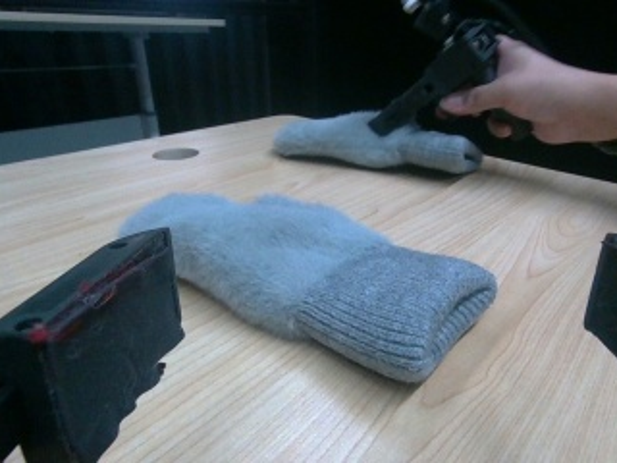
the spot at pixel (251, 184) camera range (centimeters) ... 39.6
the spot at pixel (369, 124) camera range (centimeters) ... 42.7
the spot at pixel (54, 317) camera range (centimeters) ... 6.0
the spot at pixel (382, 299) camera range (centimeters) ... 17.6
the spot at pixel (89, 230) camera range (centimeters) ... 31.0
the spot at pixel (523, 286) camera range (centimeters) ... 23.5
